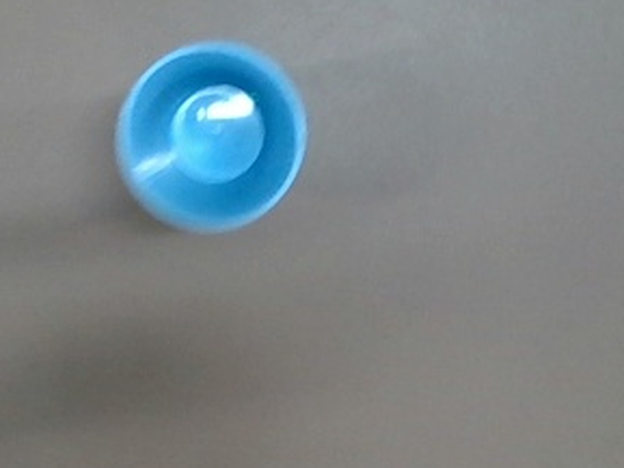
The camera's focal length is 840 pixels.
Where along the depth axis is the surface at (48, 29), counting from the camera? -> The camera is 18.1 inches from the surface at (48, 29).
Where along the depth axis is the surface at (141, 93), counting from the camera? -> The camera is 15.3 inches from the surface at (141, 93).
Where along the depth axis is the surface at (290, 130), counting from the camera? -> The camera is 15.8 inches from the surface at (290, 130).
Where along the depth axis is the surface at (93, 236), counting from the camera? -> The camera is 18.8 inches from the surface at (93, 236).
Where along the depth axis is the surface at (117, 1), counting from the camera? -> The camera is 18.2 inches from the surface at (117, 1).
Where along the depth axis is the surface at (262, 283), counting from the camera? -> The camera is 19.3 inches from the surface at (262, 283).
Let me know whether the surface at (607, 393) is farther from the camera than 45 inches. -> No.
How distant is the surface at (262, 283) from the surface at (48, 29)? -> Estimated: 7.5 inches.
